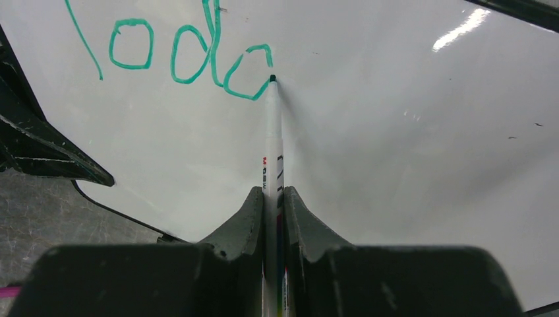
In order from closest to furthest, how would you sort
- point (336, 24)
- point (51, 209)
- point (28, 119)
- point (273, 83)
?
point (336, 24) → point (273, 83) → point (28, 119) → point (51, 209)

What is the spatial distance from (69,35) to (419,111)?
7.96 inches

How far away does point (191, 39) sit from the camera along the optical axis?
146mm

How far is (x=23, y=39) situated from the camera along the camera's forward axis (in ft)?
0.601

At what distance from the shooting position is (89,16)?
0.156 meters

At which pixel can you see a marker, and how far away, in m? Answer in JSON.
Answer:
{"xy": [271, 144], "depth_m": 0.126}

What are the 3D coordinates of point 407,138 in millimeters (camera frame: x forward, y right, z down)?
(146, 66, -11)

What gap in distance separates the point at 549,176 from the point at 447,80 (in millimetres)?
74

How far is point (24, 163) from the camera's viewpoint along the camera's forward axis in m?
0.255

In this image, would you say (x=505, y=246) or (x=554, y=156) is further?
(x=505, y=246)

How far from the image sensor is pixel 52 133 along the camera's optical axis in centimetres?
24.0

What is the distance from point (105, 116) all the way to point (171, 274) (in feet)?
0.715

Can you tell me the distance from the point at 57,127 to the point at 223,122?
0.547 ft

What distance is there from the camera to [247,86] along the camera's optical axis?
0.155m

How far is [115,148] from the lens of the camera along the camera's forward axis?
0.765ft

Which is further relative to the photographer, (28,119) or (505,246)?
(28,119)

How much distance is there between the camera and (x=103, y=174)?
26.2cm

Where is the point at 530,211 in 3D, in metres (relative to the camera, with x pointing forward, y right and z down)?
(0.153, 0.137, 0.028)
